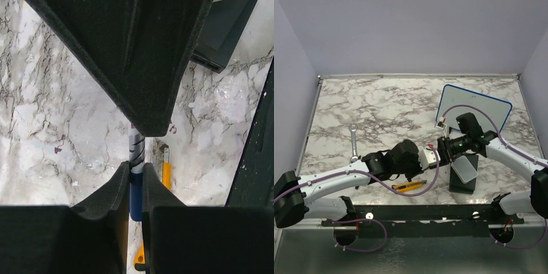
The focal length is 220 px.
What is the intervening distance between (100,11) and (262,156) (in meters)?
0.25

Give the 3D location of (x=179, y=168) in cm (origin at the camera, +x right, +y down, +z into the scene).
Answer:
(4.9, 3.7, 26.0)

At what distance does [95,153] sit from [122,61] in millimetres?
198

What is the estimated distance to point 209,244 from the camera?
0.097 ft

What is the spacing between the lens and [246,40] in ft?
0.83

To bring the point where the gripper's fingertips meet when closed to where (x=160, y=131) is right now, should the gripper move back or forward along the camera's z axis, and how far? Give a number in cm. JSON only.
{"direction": "back", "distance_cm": 4.6}

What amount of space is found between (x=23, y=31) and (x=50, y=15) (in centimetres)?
25.9

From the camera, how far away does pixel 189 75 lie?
0.850ft

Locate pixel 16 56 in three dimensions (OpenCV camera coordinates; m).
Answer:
(-0.146, -0.098, 0.278)

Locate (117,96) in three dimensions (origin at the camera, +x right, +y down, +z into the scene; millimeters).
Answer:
(-8, -16, 89)

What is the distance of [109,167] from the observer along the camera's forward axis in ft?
0.88

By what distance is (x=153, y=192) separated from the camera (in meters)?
0.09

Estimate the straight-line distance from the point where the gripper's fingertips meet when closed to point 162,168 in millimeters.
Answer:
105

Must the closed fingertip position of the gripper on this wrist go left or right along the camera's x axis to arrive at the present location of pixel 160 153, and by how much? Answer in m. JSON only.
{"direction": "right", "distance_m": 0.026}

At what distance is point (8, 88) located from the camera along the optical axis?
0.915 ft

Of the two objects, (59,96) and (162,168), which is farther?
(59,96)

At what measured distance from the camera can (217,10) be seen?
208mm

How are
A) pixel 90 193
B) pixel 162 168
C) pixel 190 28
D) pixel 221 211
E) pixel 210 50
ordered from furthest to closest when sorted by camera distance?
pixel 90 193 → pixel 162 168 → pixel 210 50 → pixel 190 28 → pixel 221 211

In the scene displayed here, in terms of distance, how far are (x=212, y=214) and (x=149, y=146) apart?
0.757 feet

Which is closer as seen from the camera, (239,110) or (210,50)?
(210,50)

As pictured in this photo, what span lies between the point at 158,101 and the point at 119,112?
0.17 m

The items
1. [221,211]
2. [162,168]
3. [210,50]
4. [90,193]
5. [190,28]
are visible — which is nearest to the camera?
[221,211]

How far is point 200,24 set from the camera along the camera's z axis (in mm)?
77

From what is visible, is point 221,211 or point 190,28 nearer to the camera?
point 221,211

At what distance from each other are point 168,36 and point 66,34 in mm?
35

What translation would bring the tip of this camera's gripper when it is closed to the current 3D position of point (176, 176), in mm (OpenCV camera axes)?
(46, 26, 111)

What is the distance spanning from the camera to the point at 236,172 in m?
0.26
